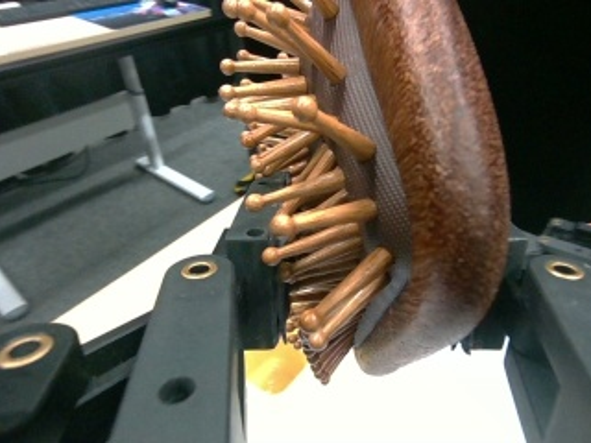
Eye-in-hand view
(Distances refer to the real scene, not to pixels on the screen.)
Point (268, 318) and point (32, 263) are 1.69 m apart.
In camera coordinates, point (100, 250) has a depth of 1.54 m.
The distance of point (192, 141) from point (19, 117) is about 0.72 m.
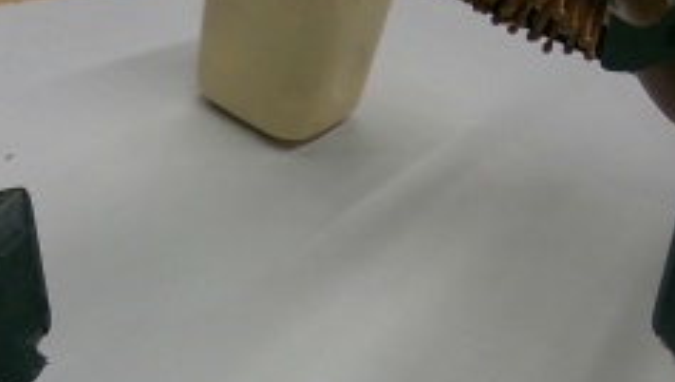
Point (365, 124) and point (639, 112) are 0.26 m apart.
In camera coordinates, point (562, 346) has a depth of 0.28 m.
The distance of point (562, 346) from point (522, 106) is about 0.24 m.
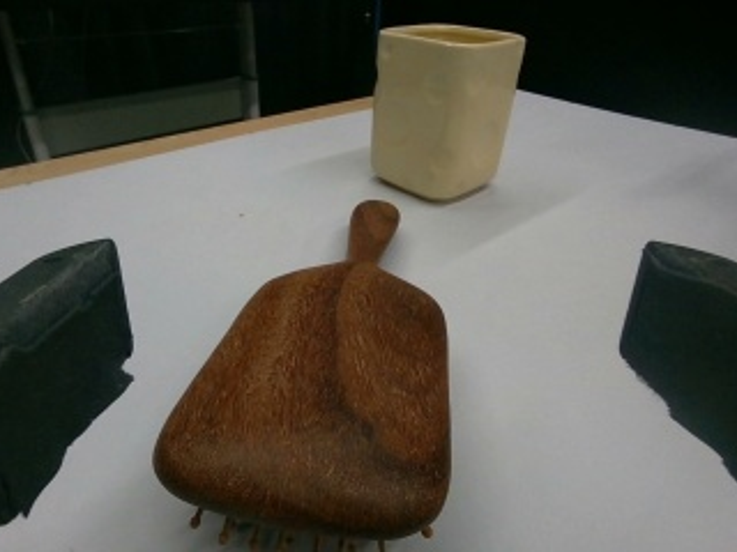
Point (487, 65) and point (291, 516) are 0.30 m apart.
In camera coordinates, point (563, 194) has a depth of 0.41 m.
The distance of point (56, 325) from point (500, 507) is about 0.16 m.
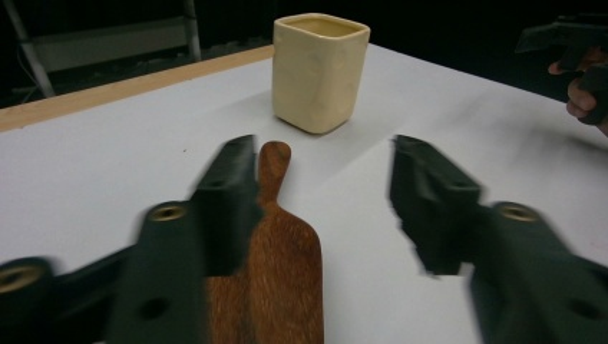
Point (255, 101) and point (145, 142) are 0.15 m apart.
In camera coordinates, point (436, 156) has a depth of 0.09 m.
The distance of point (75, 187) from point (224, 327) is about 0.20 m.
